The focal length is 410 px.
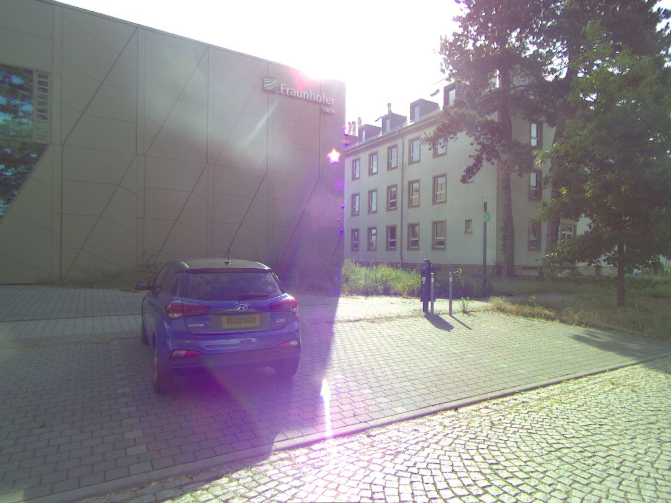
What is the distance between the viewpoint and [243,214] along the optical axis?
18664mm

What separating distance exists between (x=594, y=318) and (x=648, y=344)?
245cm

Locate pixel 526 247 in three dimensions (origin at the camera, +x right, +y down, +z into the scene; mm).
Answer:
(13543, -258, 29181)

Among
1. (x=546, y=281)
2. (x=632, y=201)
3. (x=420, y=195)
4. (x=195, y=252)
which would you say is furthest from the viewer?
(x=420, y=195)

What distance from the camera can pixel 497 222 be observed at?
2757 centimetres

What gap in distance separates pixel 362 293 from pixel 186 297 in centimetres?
1004

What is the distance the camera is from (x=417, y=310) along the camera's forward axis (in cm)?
1092

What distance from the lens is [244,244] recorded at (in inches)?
737

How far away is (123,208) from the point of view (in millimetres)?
16231

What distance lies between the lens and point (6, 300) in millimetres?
10258

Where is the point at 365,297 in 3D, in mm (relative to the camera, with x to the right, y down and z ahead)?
(957, 1428, 13163)

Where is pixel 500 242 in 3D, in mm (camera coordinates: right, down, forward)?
(9584, -528, 23806)

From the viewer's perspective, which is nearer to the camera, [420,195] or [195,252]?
[195,252]

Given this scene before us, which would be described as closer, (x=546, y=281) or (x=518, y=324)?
(x=518, y=324)

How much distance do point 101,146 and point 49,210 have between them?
9.60 feet

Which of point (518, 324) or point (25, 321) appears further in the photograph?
point (518, 324)

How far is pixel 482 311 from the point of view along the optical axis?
1117 centimetres

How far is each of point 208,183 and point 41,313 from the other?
32.7 ft

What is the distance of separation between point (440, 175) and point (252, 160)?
763 inches

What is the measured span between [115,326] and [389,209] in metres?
31.0

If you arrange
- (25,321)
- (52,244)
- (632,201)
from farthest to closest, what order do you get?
1. (52,244)
2. (632,201)
3. (25,321)

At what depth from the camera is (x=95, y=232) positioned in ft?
51.7

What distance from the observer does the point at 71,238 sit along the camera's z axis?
606 inches
